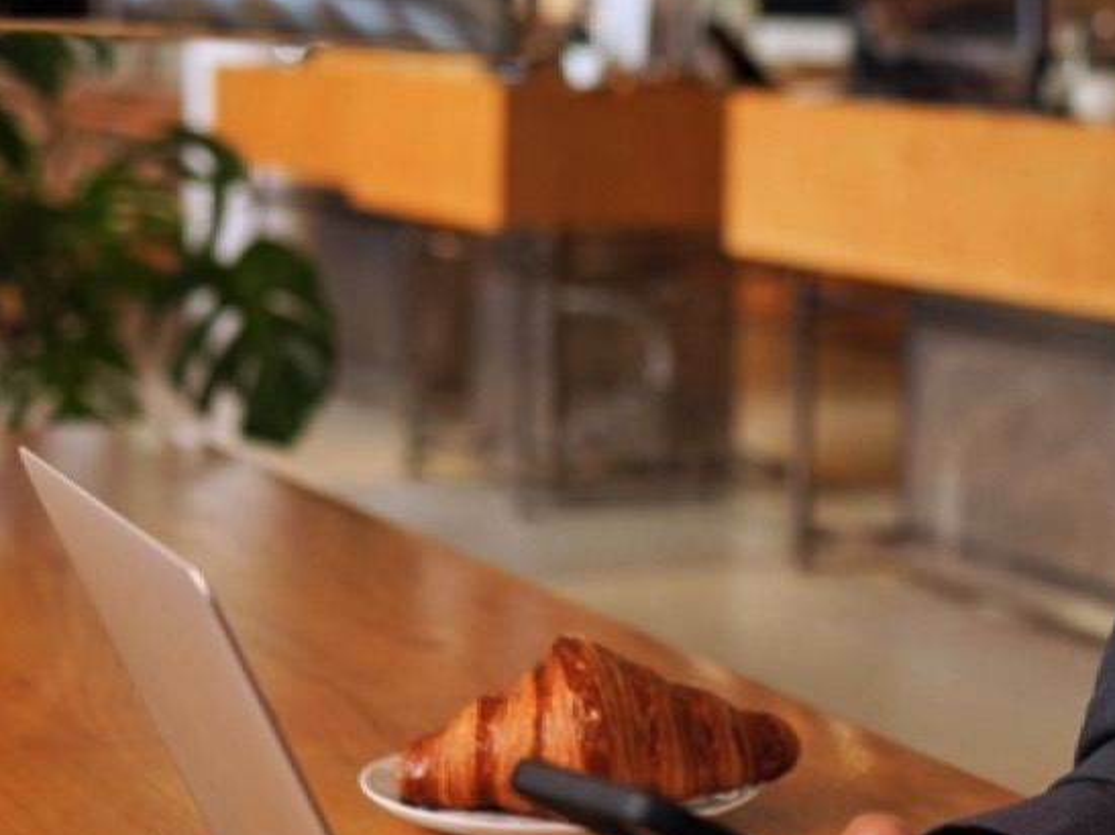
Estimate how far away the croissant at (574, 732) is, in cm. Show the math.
Edges: (399, 762), (799, 739)
Real span: about 15.7 cm
Apparent span = sqrt((799 - 399)^2 + (762 - 739)^2) = 401 px
Focal length: about 3040 px
Distance from the camera = focal length * real span / apparent span = 3040 * 15.7 / 401 = 119.0 cm
